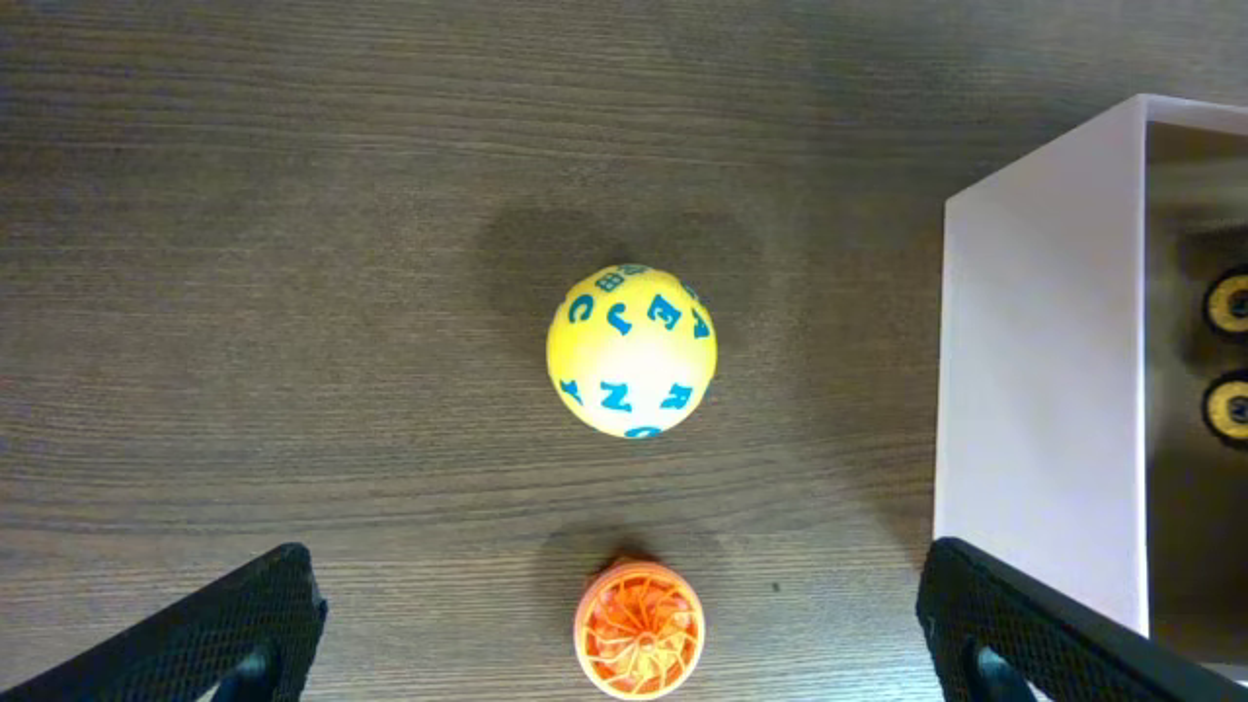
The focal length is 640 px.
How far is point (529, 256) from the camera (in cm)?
28.5
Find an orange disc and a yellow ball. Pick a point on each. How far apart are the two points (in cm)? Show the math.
Orange disc: at (638, 630), depth ≈ 24.4 cm
Yellow ball: at (630, 340), depth ≈ 22.0 cm
Gap in the image plane ≈ 11.2 cm
Depth gap = 24.4 − 22.0 = 2.4 cm
Total distance = √(gap in the image plane² + depth gap²) = √(11.2² + 2.4²) = 11.5 cm
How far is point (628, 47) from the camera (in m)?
0.303
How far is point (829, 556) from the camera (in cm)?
28.5
